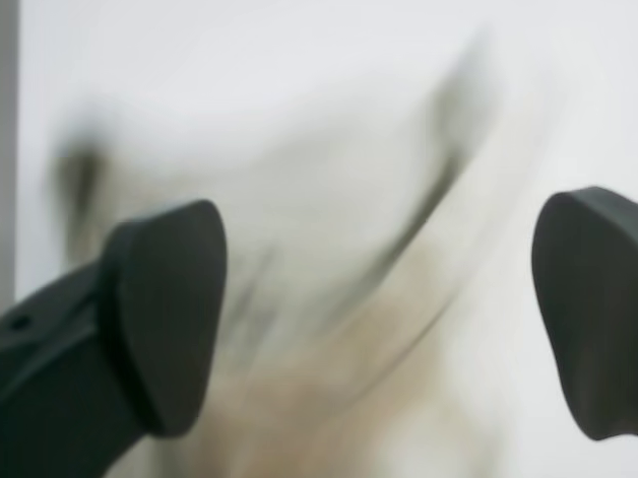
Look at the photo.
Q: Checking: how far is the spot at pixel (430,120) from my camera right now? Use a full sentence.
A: The camera is separated from the spot at pixel (430,120) by 8.4 in.
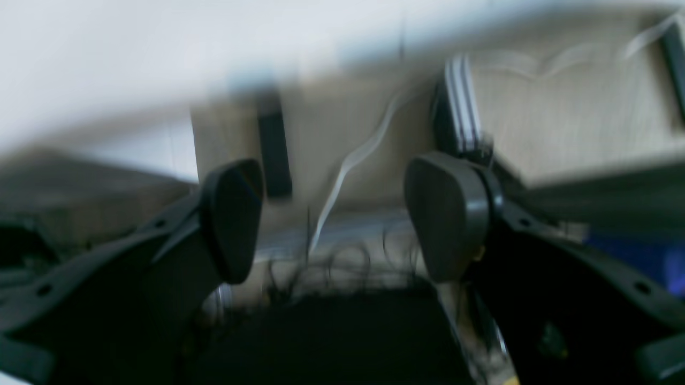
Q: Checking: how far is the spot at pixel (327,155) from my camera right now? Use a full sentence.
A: The camera is separated from the spot at pixel (327,155) by 36.3 in.
